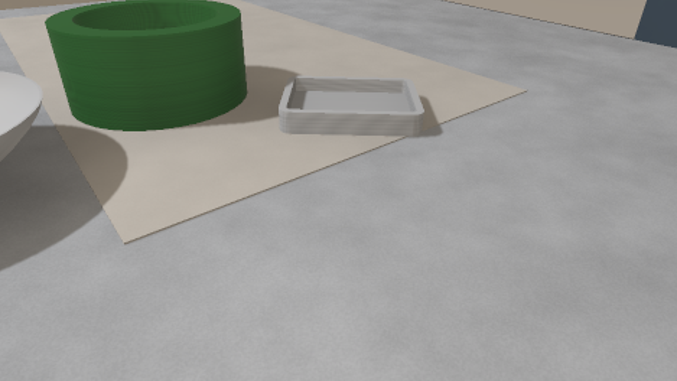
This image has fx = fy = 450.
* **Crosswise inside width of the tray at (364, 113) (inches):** 2
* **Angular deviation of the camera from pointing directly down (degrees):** 57
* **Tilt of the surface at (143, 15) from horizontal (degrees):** 90
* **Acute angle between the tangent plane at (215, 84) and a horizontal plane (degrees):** 90
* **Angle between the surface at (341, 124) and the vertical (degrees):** 0
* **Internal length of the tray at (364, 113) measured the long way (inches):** 3
